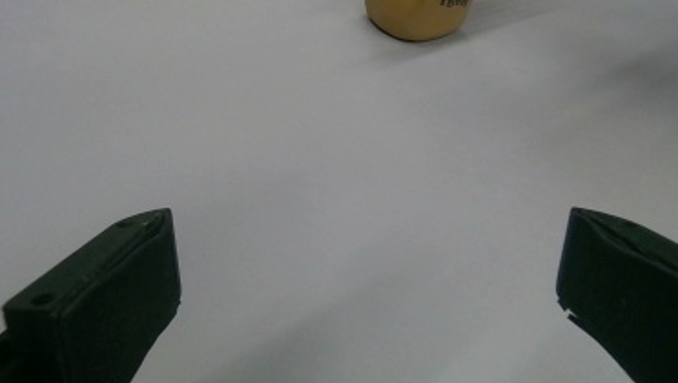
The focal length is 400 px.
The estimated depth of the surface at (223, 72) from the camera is 250 millimetres.
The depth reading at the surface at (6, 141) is 186 millimetres.
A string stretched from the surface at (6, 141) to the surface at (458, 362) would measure 227 millimetres.
